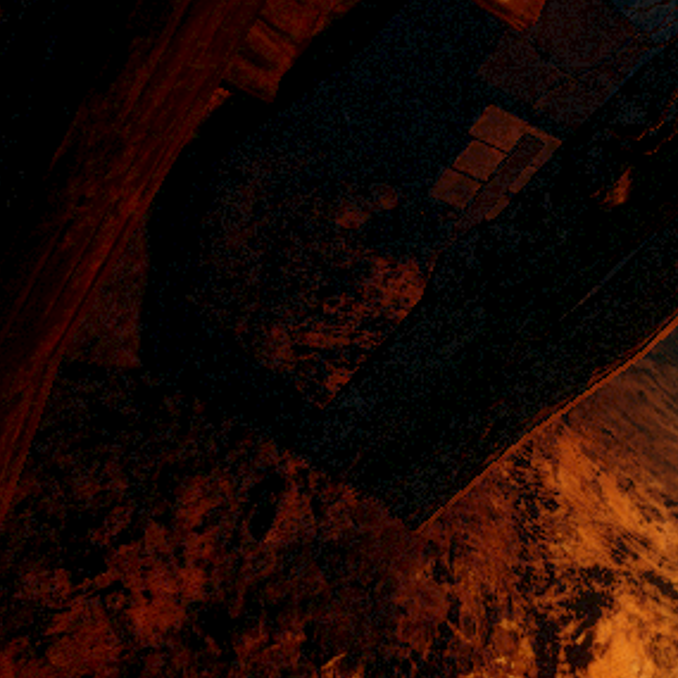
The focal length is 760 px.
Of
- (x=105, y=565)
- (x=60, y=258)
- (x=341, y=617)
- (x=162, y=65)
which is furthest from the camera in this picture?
(x=341, y=617)

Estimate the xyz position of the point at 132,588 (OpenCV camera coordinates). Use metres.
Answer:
(-0.55, 0.68, 2.09)

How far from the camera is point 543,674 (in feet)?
8.77

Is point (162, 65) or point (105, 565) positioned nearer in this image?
point (162, 65)

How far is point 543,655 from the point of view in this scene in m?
2.73

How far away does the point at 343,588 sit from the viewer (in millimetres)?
2411

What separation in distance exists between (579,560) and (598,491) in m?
0.72

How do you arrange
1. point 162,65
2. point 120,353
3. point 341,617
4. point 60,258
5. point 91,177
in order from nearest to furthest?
1. point 162,65
2. point 91,177
3. point 60,258
4. point 341,617
5. point 120,353

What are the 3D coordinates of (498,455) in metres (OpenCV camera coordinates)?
(0.52, 0.38, 2.39)

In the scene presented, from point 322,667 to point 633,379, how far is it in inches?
136

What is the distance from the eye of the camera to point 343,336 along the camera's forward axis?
342cm

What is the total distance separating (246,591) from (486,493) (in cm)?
130

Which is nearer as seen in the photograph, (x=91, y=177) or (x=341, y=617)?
(x=91, y=177)

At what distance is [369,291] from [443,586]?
1541mm

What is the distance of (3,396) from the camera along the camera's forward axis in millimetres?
1185

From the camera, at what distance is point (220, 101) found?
211 centimetres

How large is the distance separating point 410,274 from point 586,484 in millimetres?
1432

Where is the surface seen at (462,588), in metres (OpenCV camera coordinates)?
(0.45, 0.90, 2.63)

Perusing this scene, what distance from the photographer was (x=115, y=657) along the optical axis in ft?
6.21

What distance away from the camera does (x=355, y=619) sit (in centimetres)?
238

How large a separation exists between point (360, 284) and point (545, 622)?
1733 mm

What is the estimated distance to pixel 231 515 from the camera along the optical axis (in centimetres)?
243
